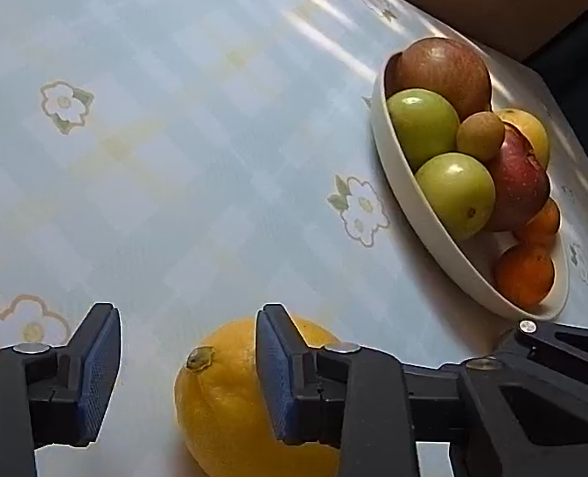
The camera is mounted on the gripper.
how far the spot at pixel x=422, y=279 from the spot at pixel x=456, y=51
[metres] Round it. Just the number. 0.14
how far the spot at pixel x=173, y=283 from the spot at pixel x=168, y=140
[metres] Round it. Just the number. 0.06
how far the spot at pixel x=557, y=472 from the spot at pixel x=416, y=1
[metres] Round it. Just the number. 0.62
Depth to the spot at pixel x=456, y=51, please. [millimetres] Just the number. 373
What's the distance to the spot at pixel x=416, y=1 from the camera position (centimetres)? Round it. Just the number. 63
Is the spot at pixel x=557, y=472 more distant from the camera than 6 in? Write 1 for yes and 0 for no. 0
